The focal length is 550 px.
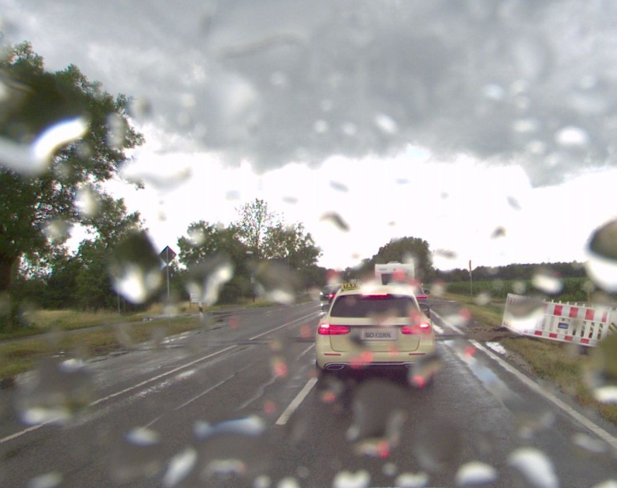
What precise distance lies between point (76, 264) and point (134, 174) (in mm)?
52595

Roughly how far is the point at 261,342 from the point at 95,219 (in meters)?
18.2

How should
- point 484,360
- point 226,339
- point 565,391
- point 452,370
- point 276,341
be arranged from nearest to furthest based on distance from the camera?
point 565,391 → point 452,370 → point 484,360 → point 276,341 → point 226,339

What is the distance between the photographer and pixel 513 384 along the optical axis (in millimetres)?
7515

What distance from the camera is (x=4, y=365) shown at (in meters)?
14.0

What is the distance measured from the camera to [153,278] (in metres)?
74.0

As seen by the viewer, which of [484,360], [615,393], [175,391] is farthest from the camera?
[484,360]

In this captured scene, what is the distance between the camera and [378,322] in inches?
299

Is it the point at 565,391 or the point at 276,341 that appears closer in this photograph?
the point at 565,391

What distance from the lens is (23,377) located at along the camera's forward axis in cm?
1236

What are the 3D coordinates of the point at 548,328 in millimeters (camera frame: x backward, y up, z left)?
(-15531, -2473, -7169)

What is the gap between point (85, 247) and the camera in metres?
74.6

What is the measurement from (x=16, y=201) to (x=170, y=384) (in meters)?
17.7

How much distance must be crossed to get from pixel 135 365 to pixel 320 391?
5.38 meters

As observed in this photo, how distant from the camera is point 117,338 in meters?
20.2

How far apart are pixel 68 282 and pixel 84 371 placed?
68.3 metres

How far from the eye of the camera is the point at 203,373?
32.5ft

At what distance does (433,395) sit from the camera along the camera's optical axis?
23.3ft

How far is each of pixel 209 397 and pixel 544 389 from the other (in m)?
4.55

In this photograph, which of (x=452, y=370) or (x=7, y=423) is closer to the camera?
(x=7, y=423)

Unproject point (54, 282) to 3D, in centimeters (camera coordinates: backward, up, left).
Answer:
(-7625, -515, 3229)

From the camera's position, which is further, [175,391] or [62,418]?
[175,391]

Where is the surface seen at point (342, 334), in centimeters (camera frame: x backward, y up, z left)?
(-763, -126, -52)
